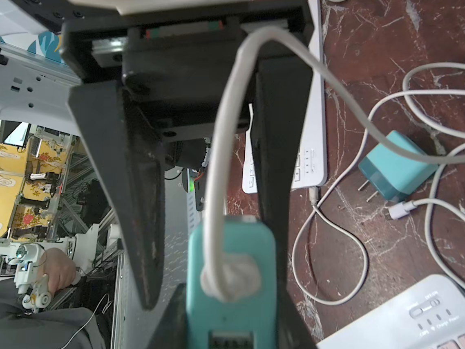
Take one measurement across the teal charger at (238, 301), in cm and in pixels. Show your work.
Real span: about 2.5 cm
Edges: (186, 300), (276, 302)
Apparent span = sqrt((276 - 186)^2 + (302 - 300)^2) = 90 px
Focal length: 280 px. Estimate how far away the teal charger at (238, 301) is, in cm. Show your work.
Distance from the camera = focal length * real span / apparent span = 280 * 2.5 / 90 = 7.8 cm
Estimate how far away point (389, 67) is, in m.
0.281
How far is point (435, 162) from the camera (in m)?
0.211
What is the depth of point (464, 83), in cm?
22.5
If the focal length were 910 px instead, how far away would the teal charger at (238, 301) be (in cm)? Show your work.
Distance from the camera = focal length * real span / apparent span = 910 * 2.5 / 90 = 25.3 cm
